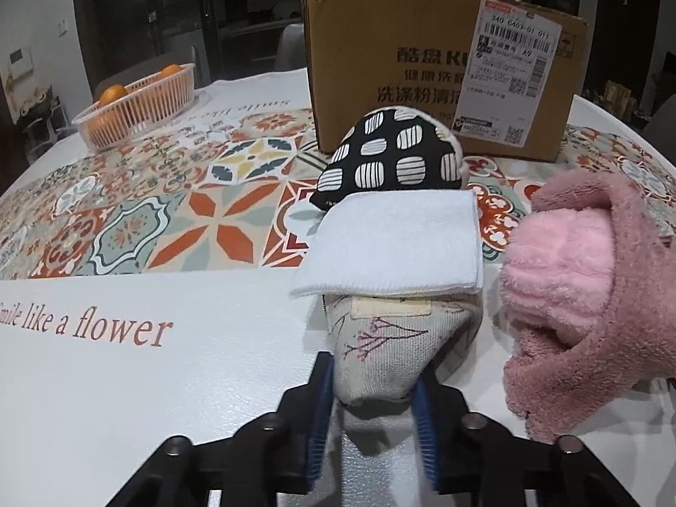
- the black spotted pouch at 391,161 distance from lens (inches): 7
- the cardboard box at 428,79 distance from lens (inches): 8
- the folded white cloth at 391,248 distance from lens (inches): 5
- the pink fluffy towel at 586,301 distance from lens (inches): 4
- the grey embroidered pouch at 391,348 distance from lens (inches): 4
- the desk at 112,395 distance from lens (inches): 5
